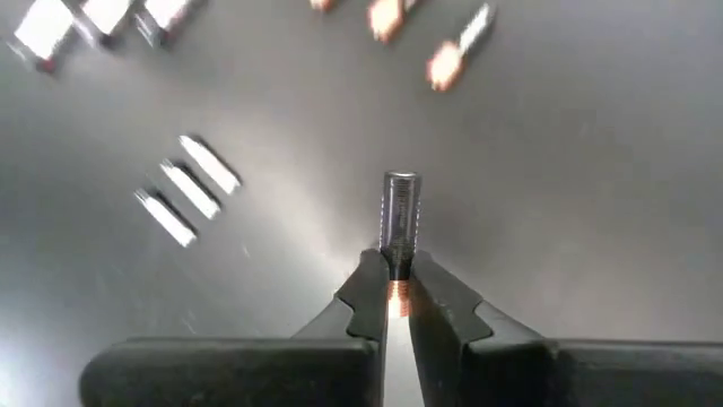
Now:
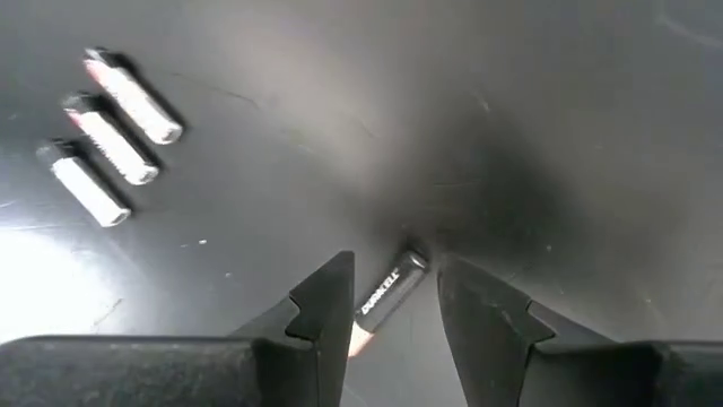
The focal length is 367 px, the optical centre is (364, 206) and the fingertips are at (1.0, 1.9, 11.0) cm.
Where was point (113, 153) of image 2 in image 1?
[190, 195]
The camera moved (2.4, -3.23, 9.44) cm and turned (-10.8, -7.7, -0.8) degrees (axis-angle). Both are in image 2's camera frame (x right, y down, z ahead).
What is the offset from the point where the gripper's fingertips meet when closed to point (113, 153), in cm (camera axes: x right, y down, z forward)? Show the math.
In image 1: (190, 195)
Lens distortion: small
Corrected for the turn = (190, 195) rotated by (10.8, 7.7, 0.8) degrees = (245, 125)
Parallax in x = 245 − 113 = 132 px
Pixels from centre = 245 − 364 = -119 px
Depth = (focal length × move right − pixels from centre × move ahead) / parallax = (367 × 2.4 − (-119) × 9.44) / 132 = (880.8 − (-1123.36)) / 132 = 2004.16 / 132 = 15.2 cm
Right of the camera = (x − centre x) × depth / focal length = (113 − 364) × 15.2 / 367 = -10.4 cm
Down from the camera = (y − centre y) × depth / focal length = (153 − 206) × 15.2 / 367 = -2.2 cm
From the fingertips = (right, down, depth) − fingertips = (-10.4, -2.2, 15.2) − (1.0, 1.9, 11.0) = (-11.4, -4.1, 4.2) cm
If I closed now, would that point be between the fingertips? no
